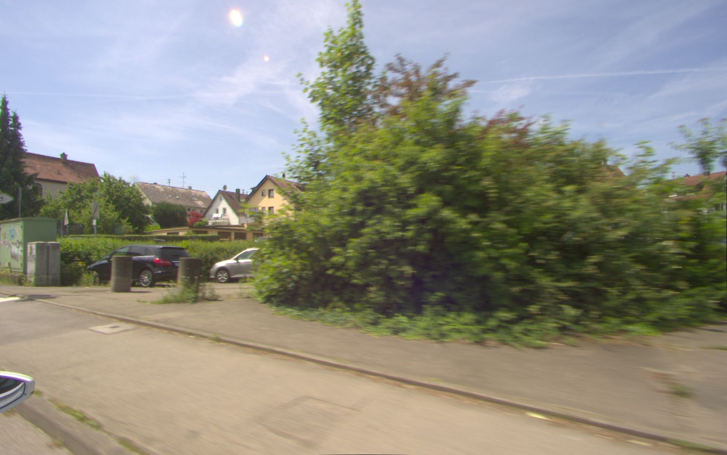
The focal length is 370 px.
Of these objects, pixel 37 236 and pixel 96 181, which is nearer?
pixel 37 236

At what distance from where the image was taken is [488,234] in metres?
5.44

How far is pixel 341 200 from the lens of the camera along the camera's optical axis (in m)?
5.95

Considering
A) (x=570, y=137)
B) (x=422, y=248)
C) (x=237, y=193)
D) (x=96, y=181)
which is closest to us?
(x=422, y=248)

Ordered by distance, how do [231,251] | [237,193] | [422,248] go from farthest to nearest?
[237,193]
[231,251]
[422,248]

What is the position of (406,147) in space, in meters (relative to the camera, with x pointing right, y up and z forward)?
(0.66, 1.30, 5.79)

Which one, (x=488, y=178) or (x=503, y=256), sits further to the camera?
(x=488, y=178)

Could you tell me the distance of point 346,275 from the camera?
591cm

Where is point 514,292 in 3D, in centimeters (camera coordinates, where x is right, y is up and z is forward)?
(213, -79, 526)

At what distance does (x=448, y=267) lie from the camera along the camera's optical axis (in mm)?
5676

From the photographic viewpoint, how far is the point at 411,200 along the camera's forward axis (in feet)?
21.1

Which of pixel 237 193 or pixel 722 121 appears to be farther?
pixel 237 193

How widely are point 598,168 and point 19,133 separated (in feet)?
126

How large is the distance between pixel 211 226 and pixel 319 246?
56.7 metres

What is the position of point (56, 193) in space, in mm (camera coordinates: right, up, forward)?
(-33863, 4277, 40905)

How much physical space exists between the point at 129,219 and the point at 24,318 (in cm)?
3322

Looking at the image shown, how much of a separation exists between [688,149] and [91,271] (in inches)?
752

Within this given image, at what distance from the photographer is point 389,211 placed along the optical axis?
560 cm

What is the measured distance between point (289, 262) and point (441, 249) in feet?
14.0

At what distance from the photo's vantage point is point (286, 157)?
924cm

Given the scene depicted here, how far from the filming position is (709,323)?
564cm

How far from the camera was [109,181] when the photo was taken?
121ft

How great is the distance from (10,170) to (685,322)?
3824cm
